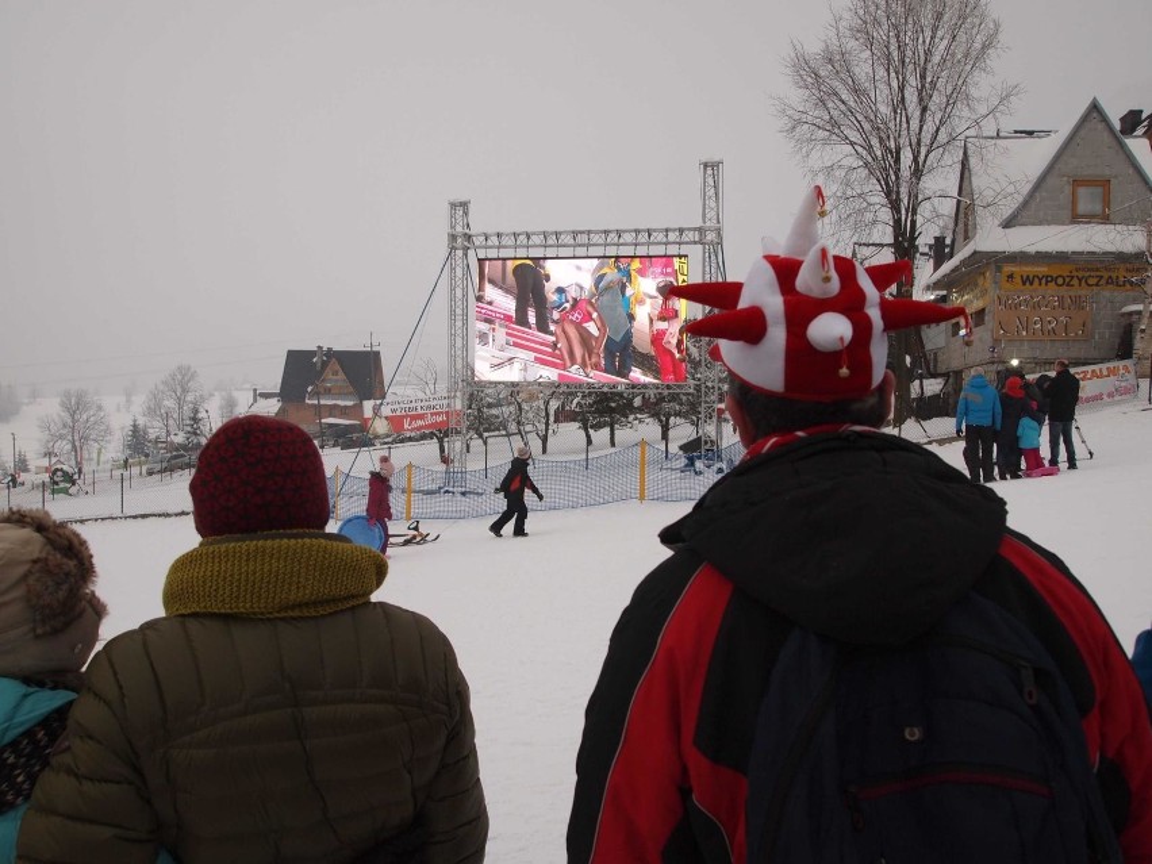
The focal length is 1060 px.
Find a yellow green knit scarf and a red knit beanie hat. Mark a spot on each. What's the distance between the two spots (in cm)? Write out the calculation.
Yellow green knit scarf: at (272, 575), depth: about 153.2 cm
Red knit beanie hat: at (258, 480), depth: about 159.4 cm
Difference across the image: about 13.9 cm
Depth difference = 159.4 - 153.2 = 6.2 cm
Straight-line distance = sqrt(difference across the image^2 + depth difference^2) = sqrt(13.9^2 + 6.2^2) = 15.2 cm
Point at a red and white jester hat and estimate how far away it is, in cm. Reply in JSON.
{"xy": [810, 317], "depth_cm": 136.6}
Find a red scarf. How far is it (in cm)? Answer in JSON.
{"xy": [798, 436], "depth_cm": 134.9}
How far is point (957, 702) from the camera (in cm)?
115.5
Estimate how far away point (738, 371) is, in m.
1.411
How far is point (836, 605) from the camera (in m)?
1.144
